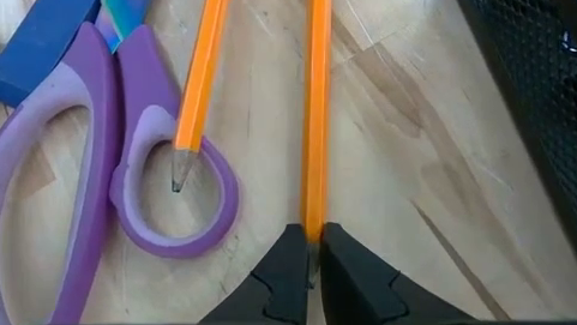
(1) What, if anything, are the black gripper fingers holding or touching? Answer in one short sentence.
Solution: The gripper fingers are closed around the lower end of an orange pencil.
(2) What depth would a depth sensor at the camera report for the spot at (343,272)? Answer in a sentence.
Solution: The estimated depth of the spot at (343,272) from the camera is 76 mm.
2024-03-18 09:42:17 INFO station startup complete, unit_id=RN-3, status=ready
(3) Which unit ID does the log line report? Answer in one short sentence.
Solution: The log line reports the unit ID RN-3.
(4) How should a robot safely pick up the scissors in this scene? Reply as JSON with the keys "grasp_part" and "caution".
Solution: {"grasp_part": "purple handle", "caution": "keep the blades closed and move the overlapping pencil away first"}
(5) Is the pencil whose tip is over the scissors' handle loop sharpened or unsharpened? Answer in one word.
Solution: Sharpened
